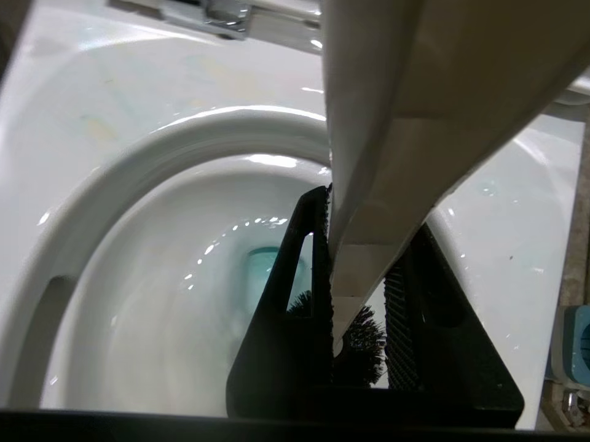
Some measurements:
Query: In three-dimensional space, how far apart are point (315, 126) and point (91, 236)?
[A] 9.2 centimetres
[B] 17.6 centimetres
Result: [B] 17.6 centimetres
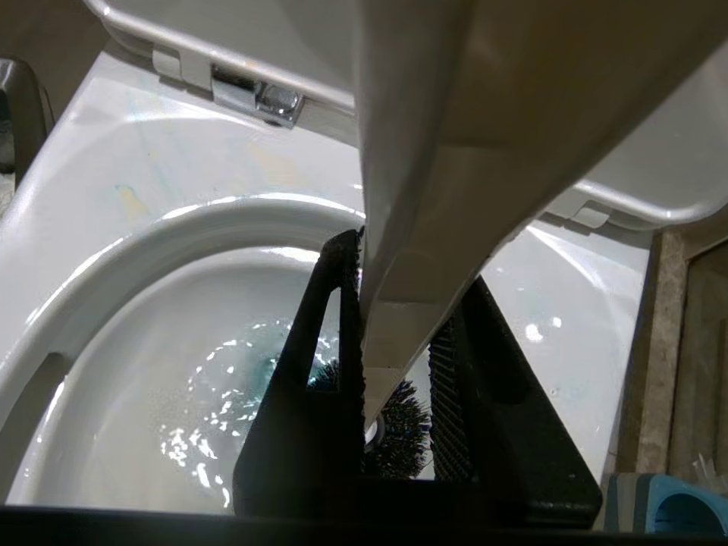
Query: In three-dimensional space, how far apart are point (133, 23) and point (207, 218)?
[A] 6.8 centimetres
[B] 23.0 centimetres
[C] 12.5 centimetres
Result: [C] 12.5 centimetres
